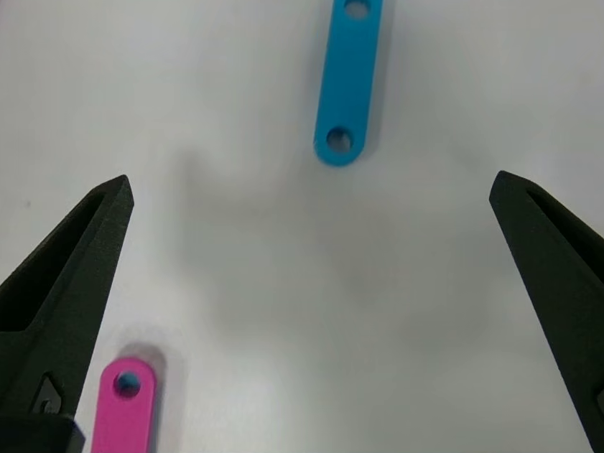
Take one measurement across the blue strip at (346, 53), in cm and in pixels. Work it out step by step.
Physical size ≈ 1.9 cm
Edges: (325, 51), (377, 58)
Size in pixels = √((377 - 325)² + (58 - 51)²) = 52 px
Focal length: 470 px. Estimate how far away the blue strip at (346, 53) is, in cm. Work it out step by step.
Depth = focal length × physical size / size in pixels = 470 × 1.9 / 52 = 17.2 cm
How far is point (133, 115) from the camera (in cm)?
18.0
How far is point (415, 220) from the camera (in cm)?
17.2
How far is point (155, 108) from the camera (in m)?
0.180
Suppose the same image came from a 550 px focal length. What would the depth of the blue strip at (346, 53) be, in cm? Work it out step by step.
Depth = focal length × physical size / size in pixels = 550 × 1.9 / 52 = 20.1 cm
